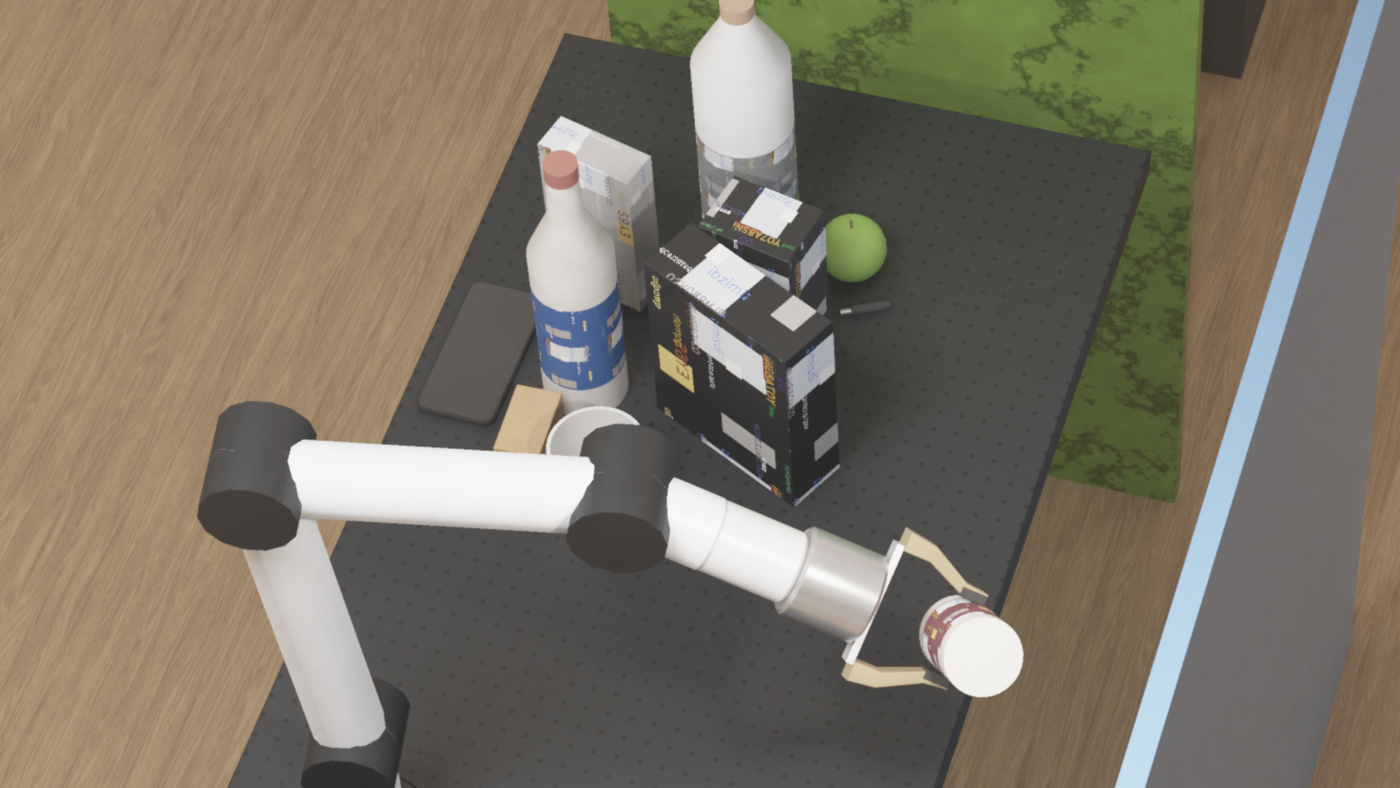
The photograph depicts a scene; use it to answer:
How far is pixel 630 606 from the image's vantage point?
3.907m

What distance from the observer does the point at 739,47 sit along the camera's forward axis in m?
3.927

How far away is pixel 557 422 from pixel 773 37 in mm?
389

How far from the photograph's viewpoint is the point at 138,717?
473.8 centimetres

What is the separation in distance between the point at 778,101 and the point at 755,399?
10.78 inches

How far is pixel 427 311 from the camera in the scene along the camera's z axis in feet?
16.580

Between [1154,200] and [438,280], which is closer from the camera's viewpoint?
[1154,200]

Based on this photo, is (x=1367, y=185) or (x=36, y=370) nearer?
(x=1367, y=185)

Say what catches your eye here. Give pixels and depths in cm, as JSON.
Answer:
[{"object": "plug", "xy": [866, 308], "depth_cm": 408.5}]

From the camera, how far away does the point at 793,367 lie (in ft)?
12.527

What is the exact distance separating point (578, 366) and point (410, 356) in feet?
3.477

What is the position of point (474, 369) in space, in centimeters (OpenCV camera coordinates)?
(-20.1, -2.2, 406.6)

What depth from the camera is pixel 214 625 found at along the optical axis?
4.806 meters

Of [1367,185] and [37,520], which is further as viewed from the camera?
[37,520]

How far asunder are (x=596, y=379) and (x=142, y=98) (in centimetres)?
143.0

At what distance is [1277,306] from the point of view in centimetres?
349.0

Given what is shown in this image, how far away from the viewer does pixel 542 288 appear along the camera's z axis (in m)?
3.907

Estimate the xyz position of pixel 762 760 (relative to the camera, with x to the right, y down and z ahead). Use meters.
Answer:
(0.052, 0.306, 3.803)
